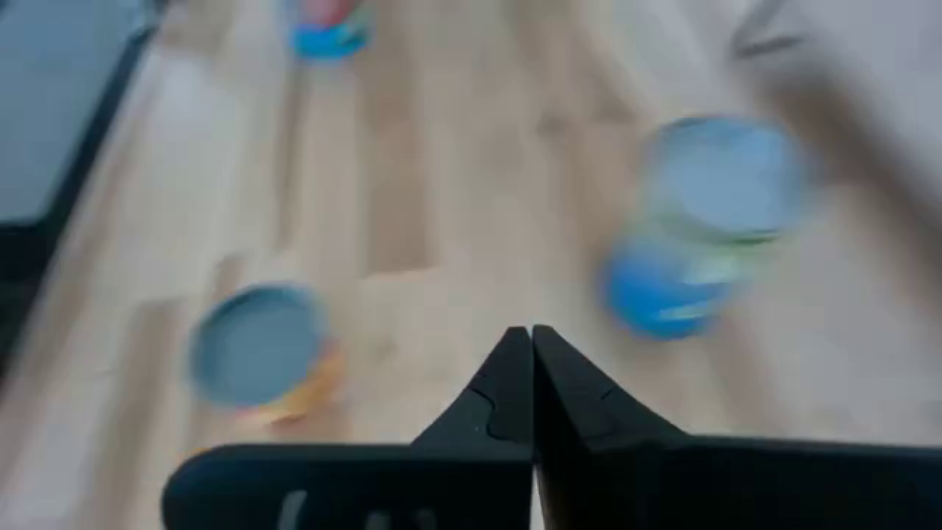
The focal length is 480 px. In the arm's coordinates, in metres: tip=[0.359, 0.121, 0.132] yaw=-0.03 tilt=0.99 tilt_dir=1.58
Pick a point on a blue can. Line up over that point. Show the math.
Blue can: at (724, 171)
Going straight down, the gripper lands at: (516, 484)
Error right in the image ~ 0.091 m
Error up in the image ~ 0.103 m
Image right, in the arm's axes = (cos(yaw), sin(yaw)) = (cos(-0.03), sin(-0.03)) = (1.000, -0.030)
Image up, in the arm's axes = (-sin(yaw), cos(yaw)) = (0.030, 1.000)
Move = error right * image right + error up * image up = 0.091 * (1.000, -0.030) + 0.103 * (0.030, 1.000) = (0.094, 0.100) m
Goal = tip + move = (0.359, 0.121) + (0.094, 0.100) = (0.453, 0.221) m
Length of the move = sqrt(0.094**2 + 0.100**2) = 0.137 m
Lined up to begin with (within 0.02 m)? 0.137 >= 0.02, so no
